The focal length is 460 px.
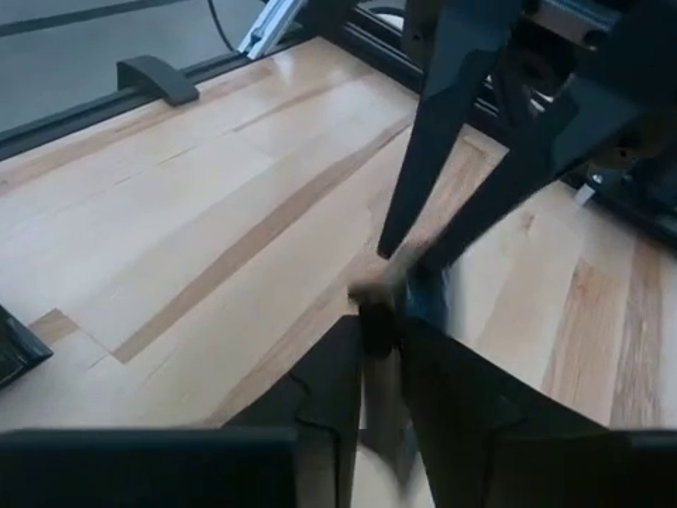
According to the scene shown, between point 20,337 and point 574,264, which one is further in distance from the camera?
point 574,264

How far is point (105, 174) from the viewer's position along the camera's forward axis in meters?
0.273

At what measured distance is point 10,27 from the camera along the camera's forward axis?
179.3 centimetres

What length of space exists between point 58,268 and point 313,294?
0.130m

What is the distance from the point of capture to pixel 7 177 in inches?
9.86

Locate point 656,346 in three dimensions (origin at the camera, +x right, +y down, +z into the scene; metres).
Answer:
(0.224, 0.065, 0.317)

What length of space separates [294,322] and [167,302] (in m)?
0.065

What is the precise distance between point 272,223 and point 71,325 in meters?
0.125

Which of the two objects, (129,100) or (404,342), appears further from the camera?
(129,100)

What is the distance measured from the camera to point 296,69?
1.394 ft

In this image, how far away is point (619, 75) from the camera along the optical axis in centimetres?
10.4

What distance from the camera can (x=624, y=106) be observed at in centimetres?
10.4

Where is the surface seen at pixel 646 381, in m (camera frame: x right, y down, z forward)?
(0.200, 0.083, 0.291)

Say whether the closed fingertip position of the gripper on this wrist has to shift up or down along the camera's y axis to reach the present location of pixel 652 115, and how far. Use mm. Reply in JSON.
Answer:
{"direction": "up", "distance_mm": 53}

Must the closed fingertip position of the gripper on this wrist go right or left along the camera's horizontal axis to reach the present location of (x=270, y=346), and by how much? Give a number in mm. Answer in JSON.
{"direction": "left", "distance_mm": 45}

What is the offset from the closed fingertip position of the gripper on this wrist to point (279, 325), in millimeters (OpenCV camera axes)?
(-42, 18, 132)

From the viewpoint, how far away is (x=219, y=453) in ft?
0.113

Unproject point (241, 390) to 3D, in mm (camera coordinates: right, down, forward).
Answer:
(-45, 63, 211)

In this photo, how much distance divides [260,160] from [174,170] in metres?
0.060

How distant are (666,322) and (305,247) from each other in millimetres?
279

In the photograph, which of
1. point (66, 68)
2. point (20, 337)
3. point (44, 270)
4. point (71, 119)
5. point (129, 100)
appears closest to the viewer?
point (20, 337)

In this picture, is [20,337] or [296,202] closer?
[20,337]

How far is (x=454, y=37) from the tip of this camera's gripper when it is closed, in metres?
0.075

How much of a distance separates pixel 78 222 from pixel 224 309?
0.094 m

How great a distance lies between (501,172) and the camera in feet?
0.352

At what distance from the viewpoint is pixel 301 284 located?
26.2 centimetres

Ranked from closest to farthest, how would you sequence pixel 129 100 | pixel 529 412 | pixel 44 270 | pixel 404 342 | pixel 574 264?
pixel 529 412, pixel 404 342, pixel 44 270, pixel 129 100, pixel 574 264
